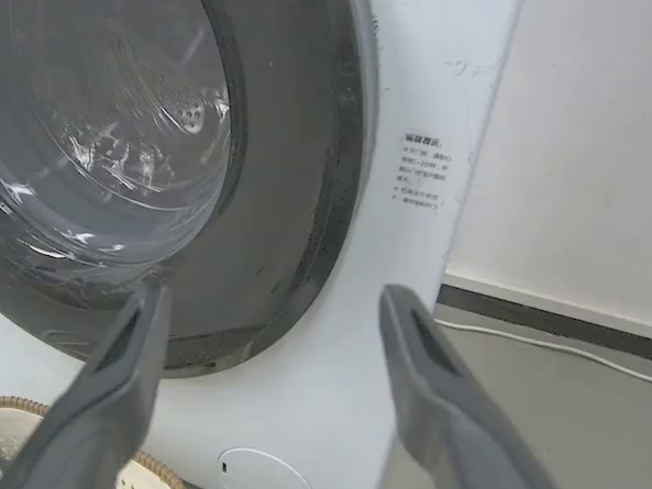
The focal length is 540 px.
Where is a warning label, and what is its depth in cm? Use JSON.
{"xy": [422, 171], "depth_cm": 33.6}
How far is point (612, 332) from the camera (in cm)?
90.1
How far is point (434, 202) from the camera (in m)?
0.342
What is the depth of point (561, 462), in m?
0.731
